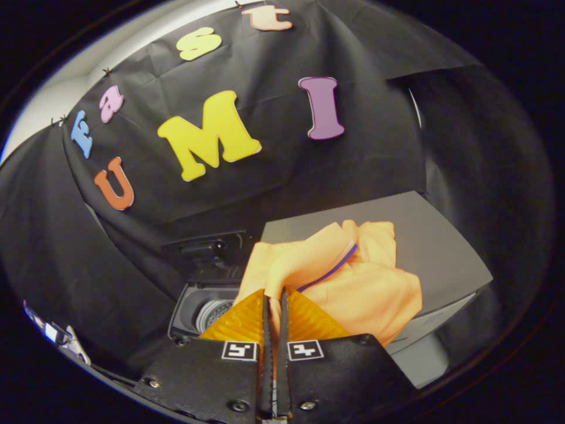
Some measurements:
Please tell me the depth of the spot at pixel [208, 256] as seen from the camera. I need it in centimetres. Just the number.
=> 51.0
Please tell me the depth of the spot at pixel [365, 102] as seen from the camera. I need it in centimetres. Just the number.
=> 51.9
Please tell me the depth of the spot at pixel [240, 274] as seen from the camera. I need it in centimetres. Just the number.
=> 55.7
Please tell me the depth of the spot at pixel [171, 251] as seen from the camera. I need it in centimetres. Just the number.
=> 52.9
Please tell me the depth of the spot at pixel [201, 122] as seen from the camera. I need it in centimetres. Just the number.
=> 58.1
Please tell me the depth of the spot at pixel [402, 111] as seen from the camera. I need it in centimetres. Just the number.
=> 50.8
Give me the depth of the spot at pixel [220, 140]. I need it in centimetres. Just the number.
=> 62.3
